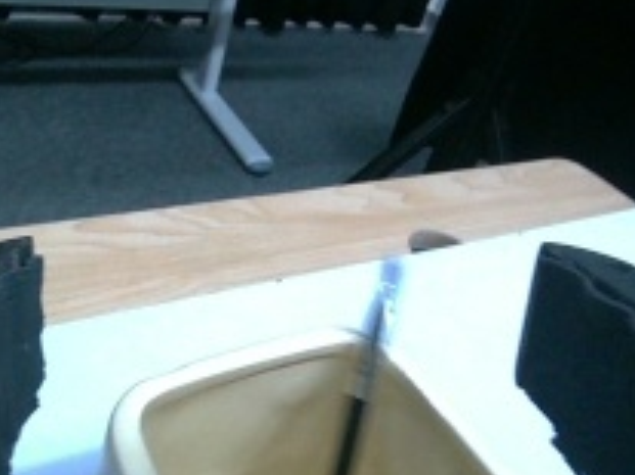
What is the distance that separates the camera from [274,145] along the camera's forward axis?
175.5 centimetres

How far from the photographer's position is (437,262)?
1.380 feet

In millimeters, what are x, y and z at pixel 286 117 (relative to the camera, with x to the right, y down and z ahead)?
(-93, -336, 1899)

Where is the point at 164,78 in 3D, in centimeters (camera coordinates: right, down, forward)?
(-44.4, -45.9, 189.2)

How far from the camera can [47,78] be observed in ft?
5.612

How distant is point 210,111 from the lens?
1.729m

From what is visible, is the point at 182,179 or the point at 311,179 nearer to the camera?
the point at 182,179

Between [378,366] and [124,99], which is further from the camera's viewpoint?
[124,99]

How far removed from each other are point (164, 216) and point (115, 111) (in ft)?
4.511

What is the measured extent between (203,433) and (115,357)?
0.133 m

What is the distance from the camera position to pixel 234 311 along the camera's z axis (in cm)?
33.3

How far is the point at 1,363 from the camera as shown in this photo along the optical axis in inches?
3.17

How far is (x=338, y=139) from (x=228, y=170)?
39.6 centimetres

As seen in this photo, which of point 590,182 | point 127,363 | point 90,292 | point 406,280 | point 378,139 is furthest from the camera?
point 378,139

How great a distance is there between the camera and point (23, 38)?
1.825m

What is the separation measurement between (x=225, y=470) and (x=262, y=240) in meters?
0.239

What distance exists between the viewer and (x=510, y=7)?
137.7cm

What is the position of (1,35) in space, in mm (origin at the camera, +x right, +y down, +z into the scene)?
(-899, -579, 1806)

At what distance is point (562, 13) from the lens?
1299mm

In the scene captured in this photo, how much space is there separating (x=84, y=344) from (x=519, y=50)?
1.297 metres

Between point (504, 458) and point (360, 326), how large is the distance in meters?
0.092

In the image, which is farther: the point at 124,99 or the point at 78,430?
the point at 124,99

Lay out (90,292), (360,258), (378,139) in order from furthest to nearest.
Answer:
(378,139), (360,258), (90,292)
